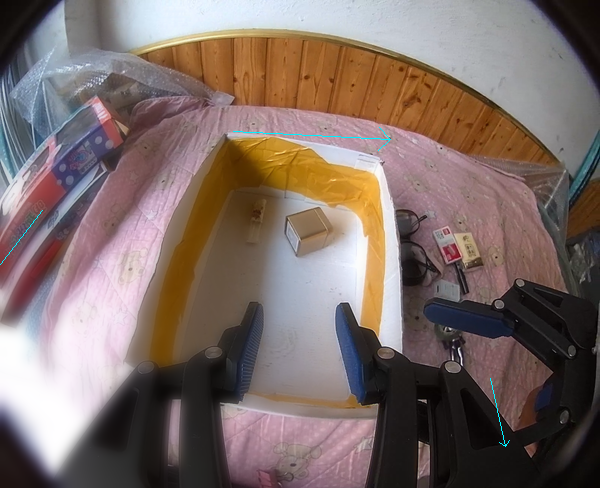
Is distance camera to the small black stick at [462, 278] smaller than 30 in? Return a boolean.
true

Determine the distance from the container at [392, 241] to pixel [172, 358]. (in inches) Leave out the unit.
11.0

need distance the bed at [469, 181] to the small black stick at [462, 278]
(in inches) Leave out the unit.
14.3

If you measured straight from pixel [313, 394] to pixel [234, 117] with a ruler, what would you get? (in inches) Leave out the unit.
23.8

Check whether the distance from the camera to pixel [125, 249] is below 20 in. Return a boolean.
true

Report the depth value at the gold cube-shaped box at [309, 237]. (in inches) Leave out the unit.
11.8

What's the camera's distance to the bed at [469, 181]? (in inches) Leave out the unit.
20.1

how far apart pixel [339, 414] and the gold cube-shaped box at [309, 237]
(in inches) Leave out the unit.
8.4

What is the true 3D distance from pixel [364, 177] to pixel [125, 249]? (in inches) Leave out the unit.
15.5

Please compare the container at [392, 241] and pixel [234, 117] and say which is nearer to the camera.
container at [392, 241]

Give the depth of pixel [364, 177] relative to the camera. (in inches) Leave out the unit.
12.5

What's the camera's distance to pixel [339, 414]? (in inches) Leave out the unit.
5.5

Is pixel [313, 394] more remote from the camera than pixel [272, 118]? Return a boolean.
false

